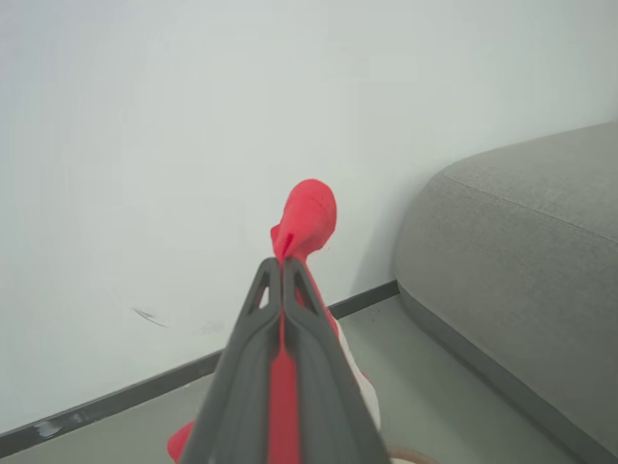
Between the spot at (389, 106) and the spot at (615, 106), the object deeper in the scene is the spot at (615, 106).
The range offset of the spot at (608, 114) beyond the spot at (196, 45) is 47.4 centimeters.
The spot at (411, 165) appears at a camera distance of 56.5 centimeters.
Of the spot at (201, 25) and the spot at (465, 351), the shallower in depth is the spot at (201, 25).
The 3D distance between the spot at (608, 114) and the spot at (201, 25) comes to 99.3 centimeters.
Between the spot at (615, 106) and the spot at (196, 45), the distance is 102.6 centimeters.
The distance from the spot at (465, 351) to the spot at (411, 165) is 32.1 centimeters.
